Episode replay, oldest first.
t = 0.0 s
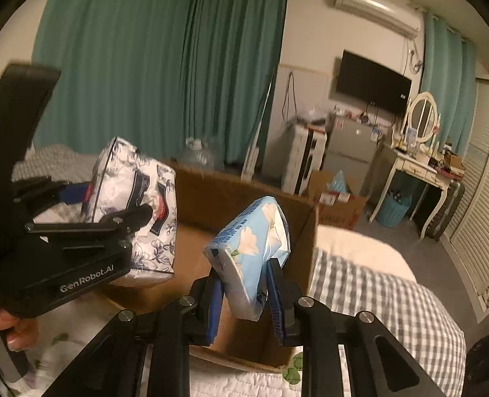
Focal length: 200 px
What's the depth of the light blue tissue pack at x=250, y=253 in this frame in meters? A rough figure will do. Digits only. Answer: 0.1
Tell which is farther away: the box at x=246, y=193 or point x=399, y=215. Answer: point x=399, y=215
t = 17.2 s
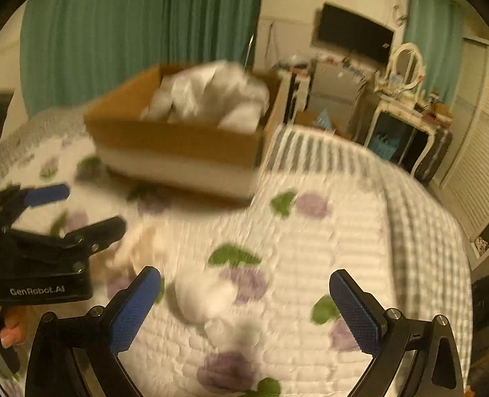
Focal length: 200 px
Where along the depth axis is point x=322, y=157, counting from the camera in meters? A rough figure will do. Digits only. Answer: 0.3
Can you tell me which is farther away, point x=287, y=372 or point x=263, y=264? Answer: point x=263, y=264
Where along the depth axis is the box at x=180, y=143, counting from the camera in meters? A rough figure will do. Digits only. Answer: 0.2
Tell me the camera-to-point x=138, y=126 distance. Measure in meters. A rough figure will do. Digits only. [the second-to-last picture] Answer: 1.4
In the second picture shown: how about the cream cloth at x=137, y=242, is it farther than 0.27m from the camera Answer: No
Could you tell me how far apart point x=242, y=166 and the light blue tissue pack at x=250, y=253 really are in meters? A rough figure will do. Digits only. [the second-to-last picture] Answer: 2.1
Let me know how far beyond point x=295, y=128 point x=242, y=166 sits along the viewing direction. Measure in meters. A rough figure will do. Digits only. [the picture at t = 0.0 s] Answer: 0.7
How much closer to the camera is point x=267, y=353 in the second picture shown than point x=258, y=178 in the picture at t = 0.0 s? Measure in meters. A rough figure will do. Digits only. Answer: 1.9
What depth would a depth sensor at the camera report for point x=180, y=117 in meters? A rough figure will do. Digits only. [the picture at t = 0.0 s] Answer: 1.9
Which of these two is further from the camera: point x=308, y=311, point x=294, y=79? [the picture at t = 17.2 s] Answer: point x=294, y=79
